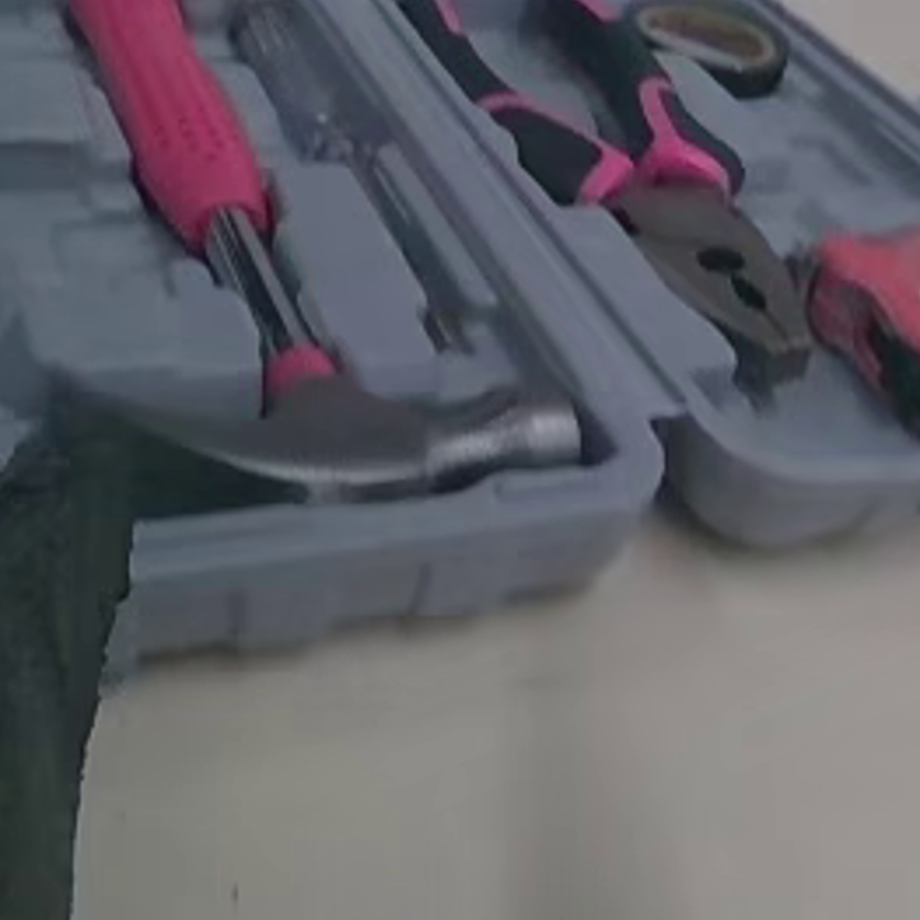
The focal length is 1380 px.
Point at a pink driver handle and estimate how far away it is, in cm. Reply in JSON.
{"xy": [194, 162], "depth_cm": 24.8}
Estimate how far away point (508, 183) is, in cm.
26.7
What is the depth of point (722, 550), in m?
0.21
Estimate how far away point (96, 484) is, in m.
0.10
